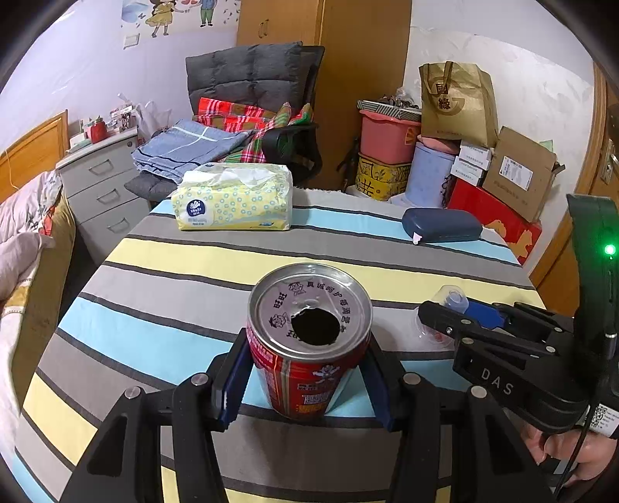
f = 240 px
The estimated depth of pixel x=442, y=274 from the camera is 233 mm.
Checking pixel x=330, y=386 against pixel x=194, y=287, the one with less depth is pixel x=330, y=386.
Pixel x=305, y=158 lies at roughly 777 mm from the camera.
Between pixel x=226, y=194 and pixel x=199, y=110, the more distant from the lens is pixel x=199, y=110.
From the lens, pixel x=464, y=306 is about 146 mm away.
